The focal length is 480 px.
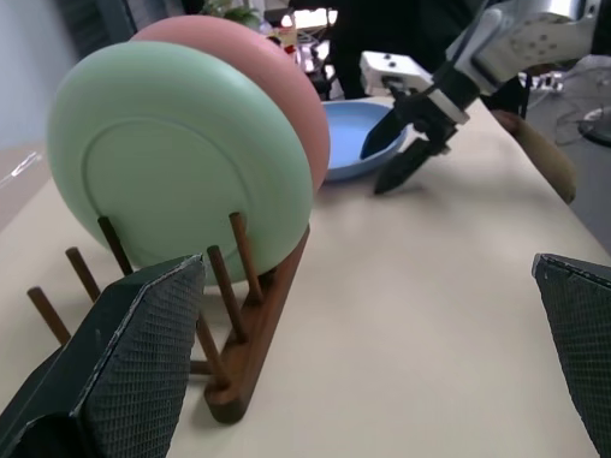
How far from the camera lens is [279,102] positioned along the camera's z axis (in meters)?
0.340

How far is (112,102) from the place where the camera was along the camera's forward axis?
278 mm

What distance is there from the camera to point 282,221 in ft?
1.030

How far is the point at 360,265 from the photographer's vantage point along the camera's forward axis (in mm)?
389

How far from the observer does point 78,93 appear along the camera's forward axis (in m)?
0.283

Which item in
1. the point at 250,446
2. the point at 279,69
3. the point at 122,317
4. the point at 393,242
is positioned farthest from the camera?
the point at 393,242

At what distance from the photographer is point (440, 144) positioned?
46.0 centimetres

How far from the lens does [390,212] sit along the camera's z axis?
449mm

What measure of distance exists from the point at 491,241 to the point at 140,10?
3.200 feet

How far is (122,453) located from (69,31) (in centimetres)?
123.9

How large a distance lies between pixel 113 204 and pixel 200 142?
0.086 m

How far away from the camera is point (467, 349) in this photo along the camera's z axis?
11.77 inches

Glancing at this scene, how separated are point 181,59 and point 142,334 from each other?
0.741 feet

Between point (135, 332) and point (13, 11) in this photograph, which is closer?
point (135, 332)

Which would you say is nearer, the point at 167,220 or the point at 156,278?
the point at 156,278

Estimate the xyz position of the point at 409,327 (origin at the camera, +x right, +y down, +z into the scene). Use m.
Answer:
(0.071, 0.068, 0.323)

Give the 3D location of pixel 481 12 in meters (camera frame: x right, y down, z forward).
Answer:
(0.159, -0.196, 0.420)

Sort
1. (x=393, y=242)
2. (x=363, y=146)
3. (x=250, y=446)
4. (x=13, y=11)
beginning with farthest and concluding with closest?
(x=13, y=11), (x=363, y=146), (x=393, y=242), (x=250, y=446)

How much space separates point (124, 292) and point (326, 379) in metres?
0.241

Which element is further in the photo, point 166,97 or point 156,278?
point 166,97

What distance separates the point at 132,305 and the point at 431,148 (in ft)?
1.405

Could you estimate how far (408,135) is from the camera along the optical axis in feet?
1.892

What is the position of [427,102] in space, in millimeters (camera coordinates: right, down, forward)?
(115, -118, 441)
